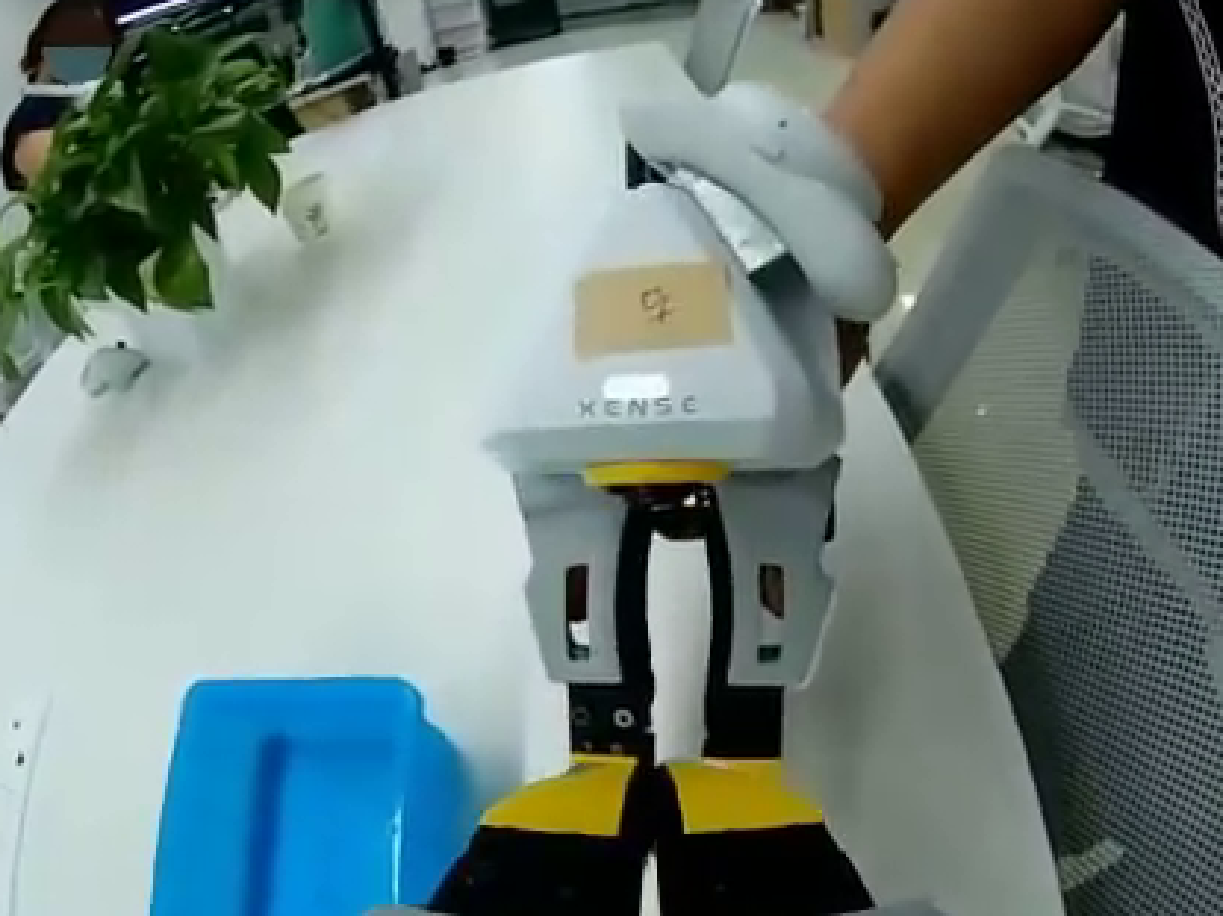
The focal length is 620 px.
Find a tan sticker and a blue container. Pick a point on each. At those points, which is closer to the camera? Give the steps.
Tan sticker: pixel (655, 304), depth ≈ 11.6 cm
Blue container: pixel (316, 805), depth ≈ 21.7 cm
Comparison: 11.6 < 21.7
Closer to the camera: tan sticker
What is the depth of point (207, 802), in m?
0.188
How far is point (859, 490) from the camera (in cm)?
29.6
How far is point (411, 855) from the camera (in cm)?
16.8
